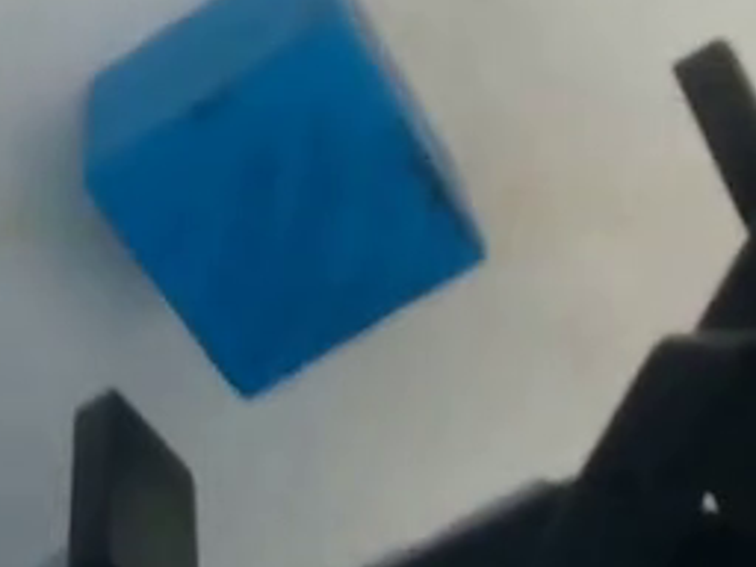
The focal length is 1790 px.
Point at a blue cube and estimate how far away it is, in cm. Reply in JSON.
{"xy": [264, 163], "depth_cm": 28.1}
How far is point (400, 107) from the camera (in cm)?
27.6
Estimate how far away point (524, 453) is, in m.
0.367
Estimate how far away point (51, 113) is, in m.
0.328
